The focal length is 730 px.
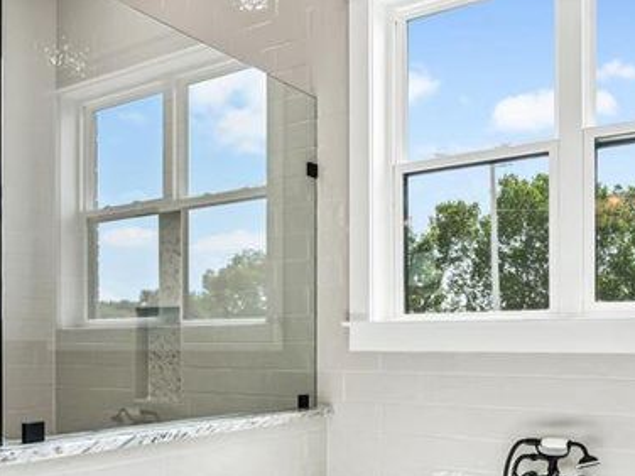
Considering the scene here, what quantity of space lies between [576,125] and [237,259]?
118 centimetres

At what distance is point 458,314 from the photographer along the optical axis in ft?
8.18

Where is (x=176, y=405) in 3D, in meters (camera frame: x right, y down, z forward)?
(-0.43, 0.52, 2.23)

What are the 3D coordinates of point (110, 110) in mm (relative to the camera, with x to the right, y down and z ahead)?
(-594, -355, 2249)

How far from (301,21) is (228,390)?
1.46 m

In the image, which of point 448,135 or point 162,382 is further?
point 448,135

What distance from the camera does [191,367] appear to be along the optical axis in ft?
7.63

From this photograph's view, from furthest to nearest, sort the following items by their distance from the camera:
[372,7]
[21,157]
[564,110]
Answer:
[372,7]
[564,110]
[21,157]

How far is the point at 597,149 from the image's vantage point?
2293mm

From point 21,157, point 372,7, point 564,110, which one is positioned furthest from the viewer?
point 372,7

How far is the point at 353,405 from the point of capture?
260 centimetres

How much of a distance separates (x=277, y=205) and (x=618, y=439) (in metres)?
1.40

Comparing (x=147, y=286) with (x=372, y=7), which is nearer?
(x=147, y=286)

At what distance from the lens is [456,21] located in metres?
2.69

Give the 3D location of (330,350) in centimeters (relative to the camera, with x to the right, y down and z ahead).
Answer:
(5, 43, 270)

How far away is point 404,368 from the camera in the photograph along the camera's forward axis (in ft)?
8.20

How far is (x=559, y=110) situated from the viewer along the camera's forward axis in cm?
235

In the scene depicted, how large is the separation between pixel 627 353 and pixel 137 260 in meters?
1.47

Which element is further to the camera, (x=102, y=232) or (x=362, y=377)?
(x=362, y=377)

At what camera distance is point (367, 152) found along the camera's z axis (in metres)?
2.68

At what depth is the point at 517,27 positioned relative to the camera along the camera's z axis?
2552mm

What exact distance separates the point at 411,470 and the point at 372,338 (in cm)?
48

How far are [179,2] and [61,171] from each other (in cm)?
155
